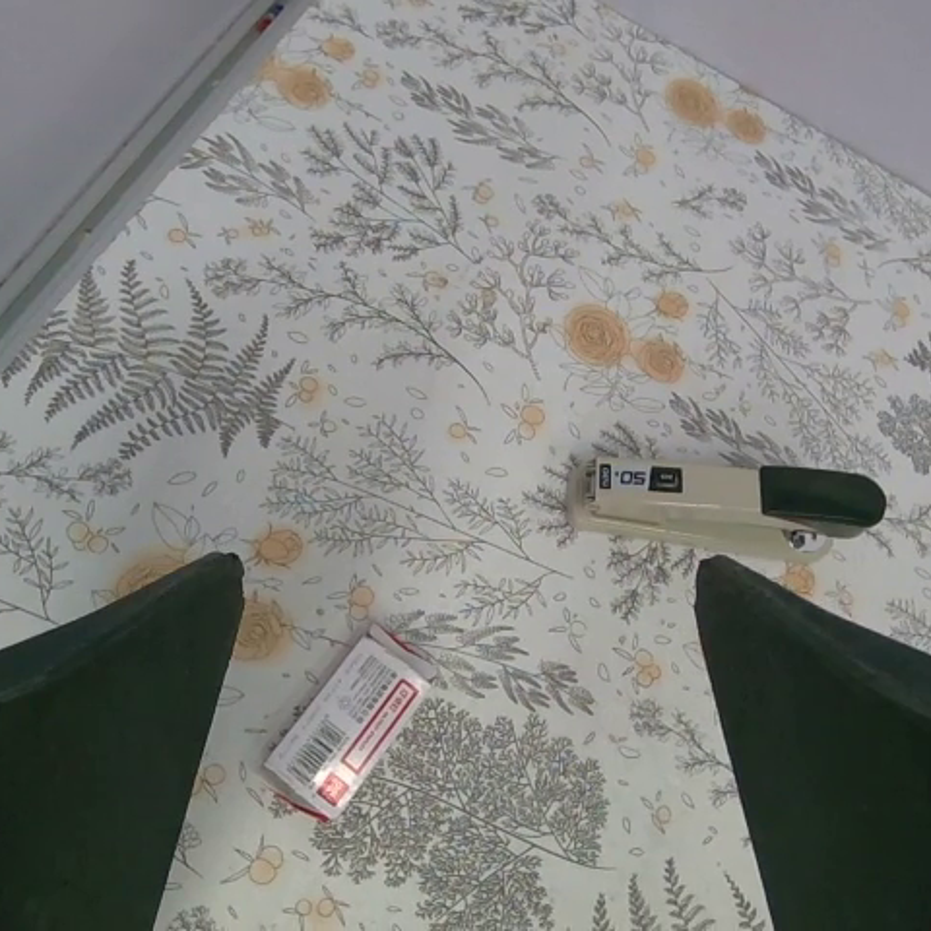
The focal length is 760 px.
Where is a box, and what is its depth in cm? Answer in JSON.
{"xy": [350, 722], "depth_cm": 31.8}
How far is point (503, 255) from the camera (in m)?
0.43
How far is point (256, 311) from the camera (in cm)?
38.6
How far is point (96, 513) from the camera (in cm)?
33.8
